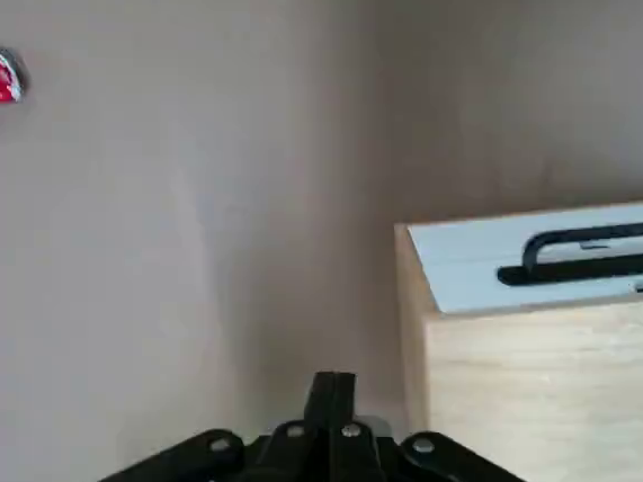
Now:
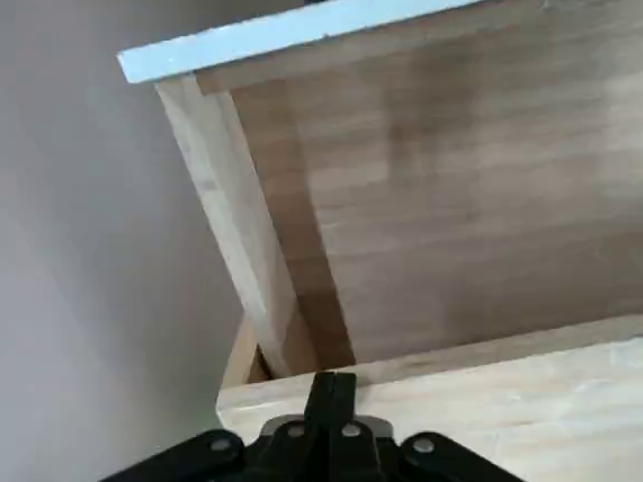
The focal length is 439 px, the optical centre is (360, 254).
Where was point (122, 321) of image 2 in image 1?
[251, 296]
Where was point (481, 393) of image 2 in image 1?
[570, 325]
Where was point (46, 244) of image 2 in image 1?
[215, 229]
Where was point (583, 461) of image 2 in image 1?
[618, 380]
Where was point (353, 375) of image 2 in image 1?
on the gripper
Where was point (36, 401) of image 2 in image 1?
[159, 356]
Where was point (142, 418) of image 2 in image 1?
[238, 381]
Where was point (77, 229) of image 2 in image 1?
[242, 220]
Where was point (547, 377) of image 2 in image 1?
[607, 319]
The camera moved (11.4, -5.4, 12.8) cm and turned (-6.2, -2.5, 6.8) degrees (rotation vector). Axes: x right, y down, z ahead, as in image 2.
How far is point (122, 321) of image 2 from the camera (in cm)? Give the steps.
In image 1: (251, 296)
Lens distortion: small
With the camera's turn undone = (251, 296) rotated by (6.2, 2.5, -6.8) degrees = (275, 260)
Shift in x = 275 - 122 = 153 px
Pixels from centre = 275 - 360 = -85 px
Depth = (focal length * move right - pixels from centre * move ahead) / shift = (439 * 11.4 - (-85) * 12.8) / 153 = (5004.6 - (-1088)) / 153 = 6092.6 / 153 = 39.8 cm
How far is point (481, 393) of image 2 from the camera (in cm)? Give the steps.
In image 1: (570, 325)
Lens distortion: small
With the camera's turn undone = (570, 325) rotated by (6.2, 2.5, -6.8) degrees = (596, 251)
Shift in y = 251 - 393 = -142 px
Pixels from centre = 251 - 254 = -3 px
Depth = (focal length * move down - pixels from centre * move ahead) / shift = (439 * (-5.4) - (-3) * 12.8) / (-142) = (-2370.6 - (-38.4)) / (-142) = -2332.2 / (-142) = 16.4 cm
